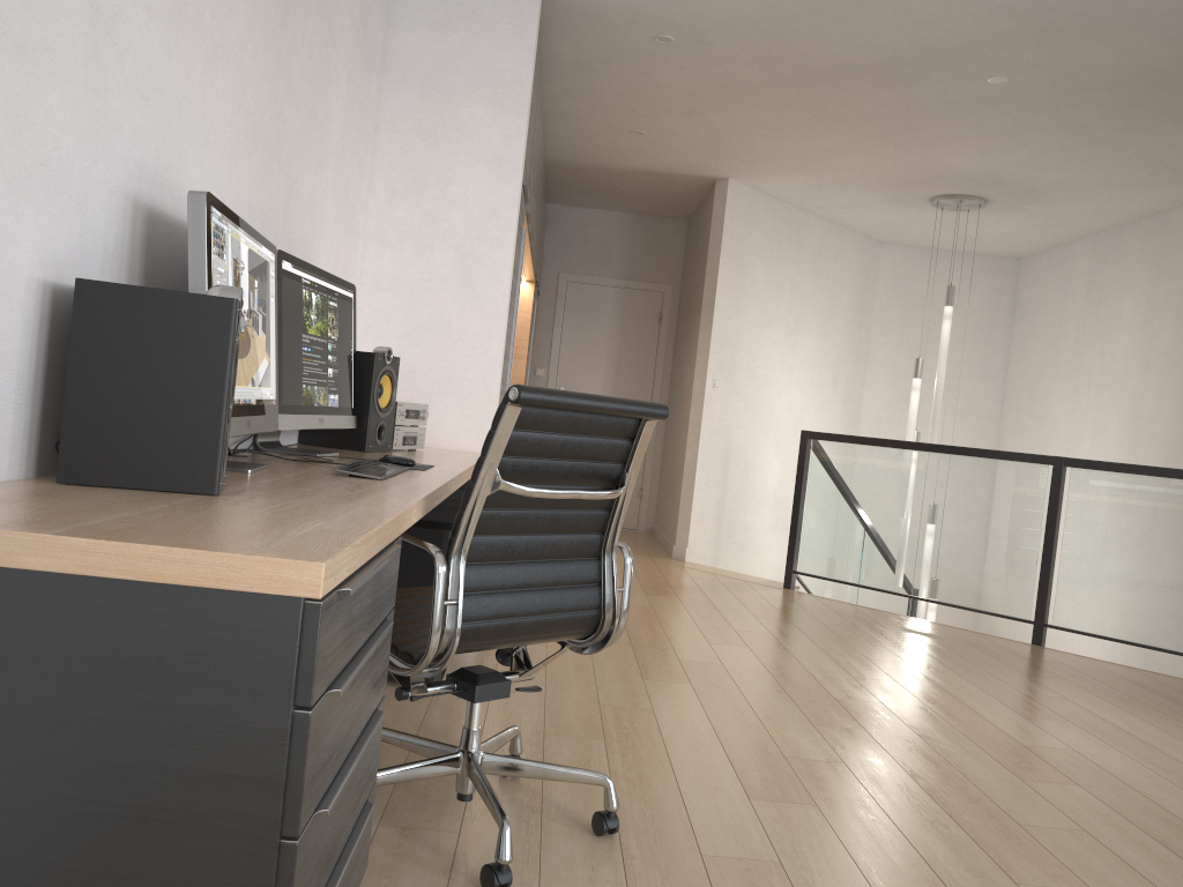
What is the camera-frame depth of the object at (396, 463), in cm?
291.1
